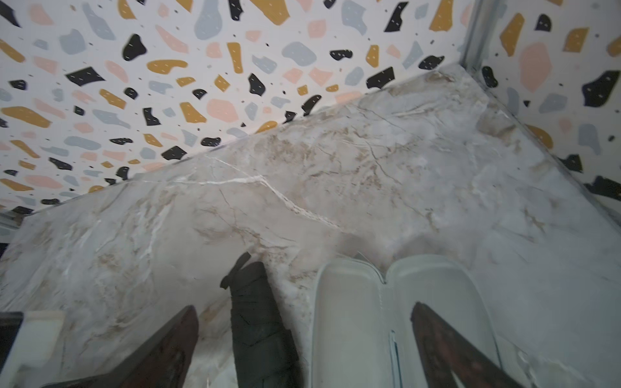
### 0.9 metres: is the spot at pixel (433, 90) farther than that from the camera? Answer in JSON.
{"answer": false}

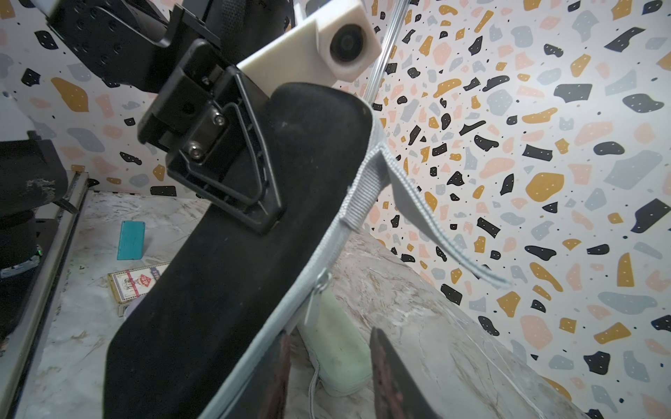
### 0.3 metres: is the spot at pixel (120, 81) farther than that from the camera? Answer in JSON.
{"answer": false}

